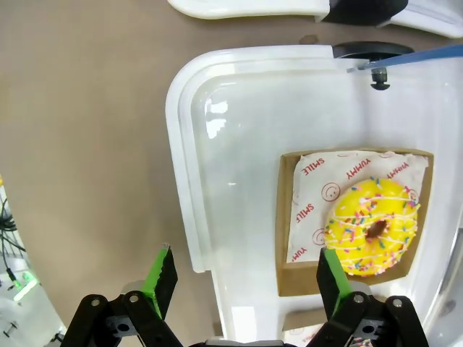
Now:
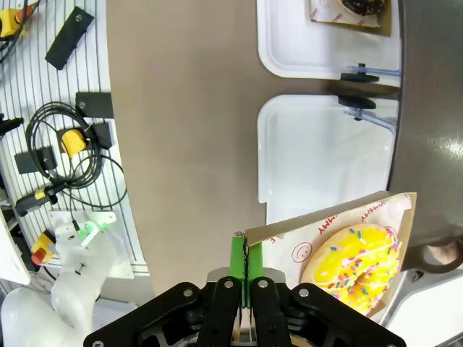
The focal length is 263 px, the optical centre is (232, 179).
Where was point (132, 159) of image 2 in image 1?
[17, 195]
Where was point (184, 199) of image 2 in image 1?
[87, 258]
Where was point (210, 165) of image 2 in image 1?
[111, 204]
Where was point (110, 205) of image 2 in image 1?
hidden
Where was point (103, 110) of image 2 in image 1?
hidden
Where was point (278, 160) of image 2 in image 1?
[227, 188]
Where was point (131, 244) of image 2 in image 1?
hidden
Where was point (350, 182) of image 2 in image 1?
hidden
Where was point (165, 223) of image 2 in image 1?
[74, 289]
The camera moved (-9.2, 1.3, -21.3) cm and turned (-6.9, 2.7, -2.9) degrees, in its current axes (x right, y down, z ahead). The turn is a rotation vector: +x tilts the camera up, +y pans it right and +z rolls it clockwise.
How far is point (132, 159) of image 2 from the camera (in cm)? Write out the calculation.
Same point in image 1: (17, 195)
Lens distortion: too large to triangulate
Depth by eye: about 43.7 cm
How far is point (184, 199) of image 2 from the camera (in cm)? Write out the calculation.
Same point in image 1: (87, 258)
Lens distortion: too large to triangulate
Depth by eye: about 46.9 cm
